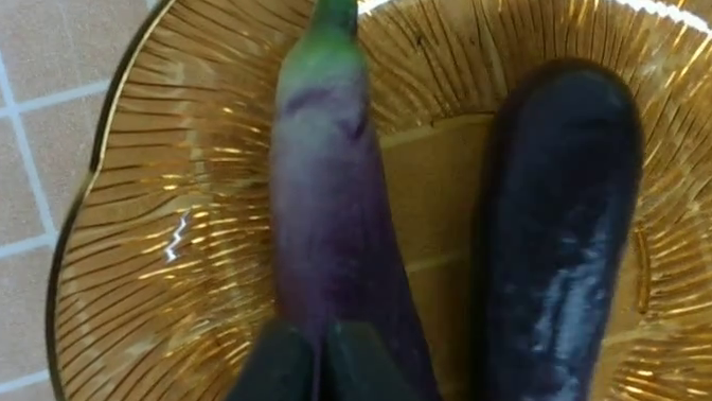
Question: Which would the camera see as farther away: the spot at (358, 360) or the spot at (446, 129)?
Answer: the spot at (446, 129)

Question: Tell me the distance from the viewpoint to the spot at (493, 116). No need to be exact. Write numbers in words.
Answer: twenty-nine centimetres

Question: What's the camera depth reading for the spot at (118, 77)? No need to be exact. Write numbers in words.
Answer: twenty-four centimetres

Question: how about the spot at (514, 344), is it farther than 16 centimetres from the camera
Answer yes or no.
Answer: yes

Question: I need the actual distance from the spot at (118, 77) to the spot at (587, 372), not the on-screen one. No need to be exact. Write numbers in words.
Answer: fifteen centimetres

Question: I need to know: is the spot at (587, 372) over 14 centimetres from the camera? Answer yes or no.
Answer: yes

